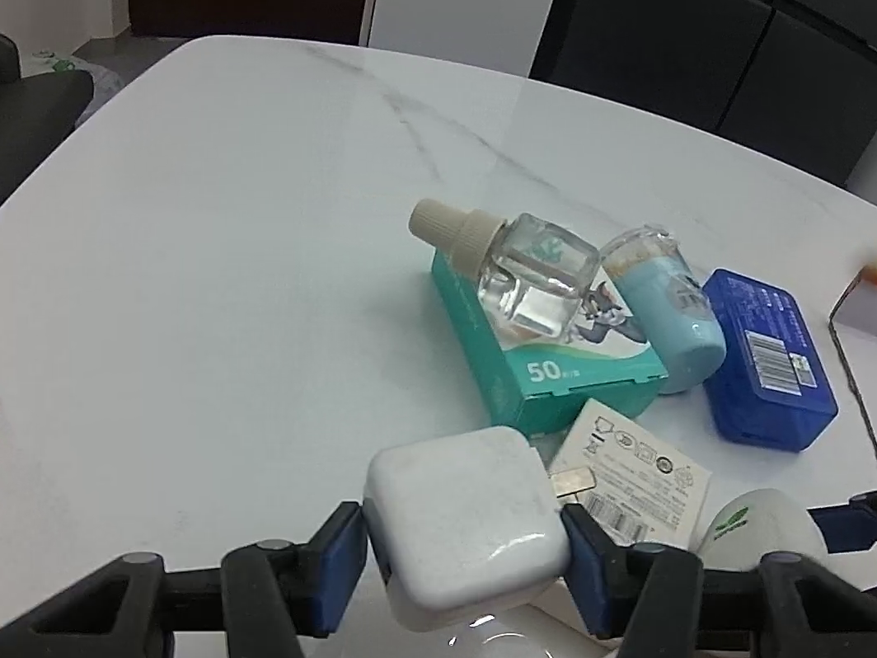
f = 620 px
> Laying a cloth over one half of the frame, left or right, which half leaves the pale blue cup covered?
Right
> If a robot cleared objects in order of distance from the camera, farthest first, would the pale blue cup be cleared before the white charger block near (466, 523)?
Yes
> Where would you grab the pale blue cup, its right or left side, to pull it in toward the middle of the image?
Left
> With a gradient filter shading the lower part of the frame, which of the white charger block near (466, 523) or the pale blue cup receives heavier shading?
The white charger block
